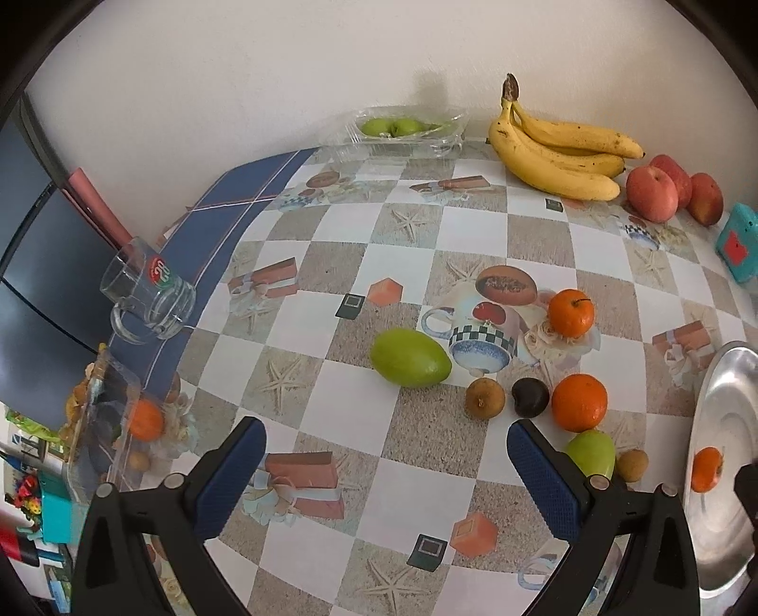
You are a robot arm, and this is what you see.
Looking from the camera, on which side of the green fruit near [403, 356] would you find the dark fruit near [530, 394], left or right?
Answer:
Right.
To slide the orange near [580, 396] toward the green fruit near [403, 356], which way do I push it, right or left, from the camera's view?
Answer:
Left.
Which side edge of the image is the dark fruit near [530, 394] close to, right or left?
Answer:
Right.
